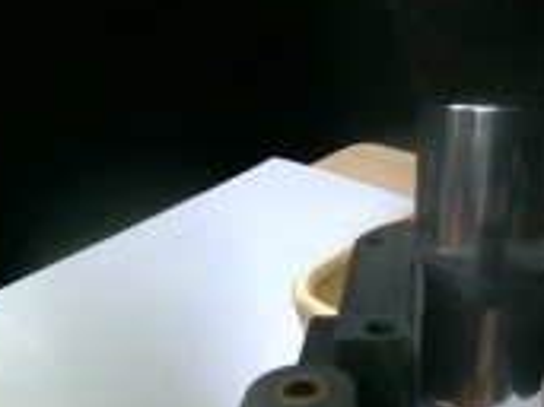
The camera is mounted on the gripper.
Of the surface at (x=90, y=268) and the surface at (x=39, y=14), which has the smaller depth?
the surface at (x=90, y=268)
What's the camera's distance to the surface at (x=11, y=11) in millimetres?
1148 mm
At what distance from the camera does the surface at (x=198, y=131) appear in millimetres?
1339 mm
